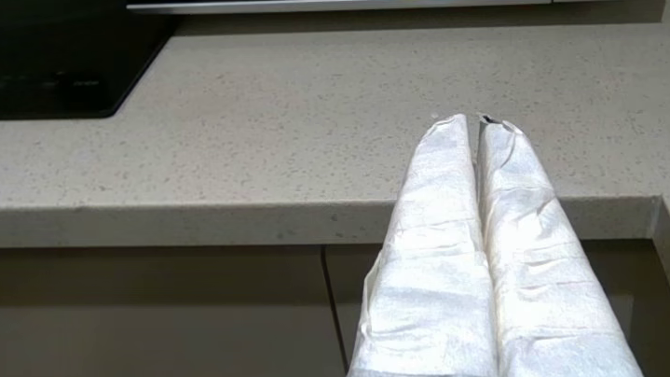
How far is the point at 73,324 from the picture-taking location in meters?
0.515

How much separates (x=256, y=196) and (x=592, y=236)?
219mm

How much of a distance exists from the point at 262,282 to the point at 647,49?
363mm

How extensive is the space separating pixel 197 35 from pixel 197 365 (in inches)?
11.61

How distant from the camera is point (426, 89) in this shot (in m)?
0.469

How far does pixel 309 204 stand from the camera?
1.275ft

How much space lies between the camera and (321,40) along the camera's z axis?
549 mm

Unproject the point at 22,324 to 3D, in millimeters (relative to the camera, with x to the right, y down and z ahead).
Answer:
(-249, 109, 523)

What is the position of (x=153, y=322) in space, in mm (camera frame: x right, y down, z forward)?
(-141, 105, 500)

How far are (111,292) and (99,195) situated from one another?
0.313 feet

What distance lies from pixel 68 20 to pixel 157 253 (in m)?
0.319

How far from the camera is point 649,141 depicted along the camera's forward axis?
1.264ft

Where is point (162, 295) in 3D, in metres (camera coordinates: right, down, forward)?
(-0.127, 0.080, 0.474)

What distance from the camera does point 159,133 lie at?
0.467 meters

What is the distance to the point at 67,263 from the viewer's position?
0.461 meters

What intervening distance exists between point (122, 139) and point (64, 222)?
7.7 centimetres

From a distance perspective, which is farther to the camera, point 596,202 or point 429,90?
point 429,90

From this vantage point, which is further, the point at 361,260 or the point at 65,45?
the point at 65,45

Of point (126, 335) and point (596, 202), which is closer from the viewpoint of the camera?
point (596, 202)

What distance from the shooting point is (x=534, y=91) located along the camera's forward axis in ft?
1.470

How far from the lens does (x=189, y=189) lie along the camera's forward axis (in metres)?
0.412
